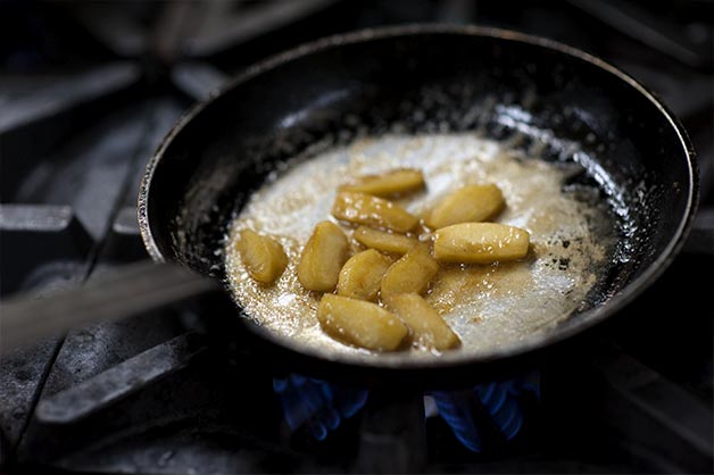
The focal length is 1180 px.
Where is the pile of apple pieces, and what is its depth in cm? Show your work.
Position in the image: (389, 259)
Endpoints: (259, 282), (523, 230)
Size in pixels = sqrt((523 - 259)**2 + (282 - 230)**2) = 269 px
Real size ~ 12.7 cm
Depth = focal length * real size / size in pixels = 1180 * 12.7 / 269 = 55.7 cm
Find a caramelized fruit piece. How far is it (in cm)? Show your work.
Position in the image: (480, 243)
Endpoints: (434, 244), (529, 241)
Size in pixels = sqrt((529 - 434)**2 + (244 - 241)**2) = 95 px
Real size ~ 4.5 cm
Depth = focal length * real size / size in pixels = 1180 * 4.5 / 95 = 55.9 cm
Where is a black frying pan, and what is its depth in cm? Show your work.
Position in the image: (448, 103)
Endpoints: (148, 167), (689, 149)
Size in pixels = sqrt((689 - 148)**2 + (167 - 149)**2) = 541 px
Real size ~ 29.9 cm
Depth = focal length * real size / size in pixels = 1180 * 29.9 / 541 = 65.2 cm
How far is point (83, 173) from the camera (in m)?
0.716
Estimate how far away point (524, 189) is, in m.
0.618
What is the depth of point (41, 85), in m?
0.761
